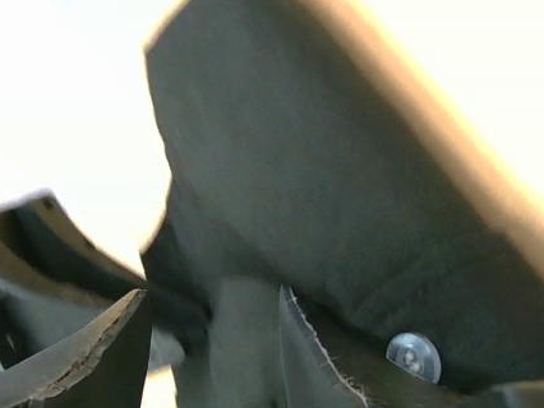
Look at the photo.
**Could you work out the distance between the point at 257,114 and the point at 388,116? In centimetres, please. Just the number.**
3.7

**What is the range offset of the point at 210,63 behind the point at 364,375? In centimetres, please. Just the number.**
7.3

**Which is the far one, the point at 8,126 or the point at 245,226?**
point at 8,126

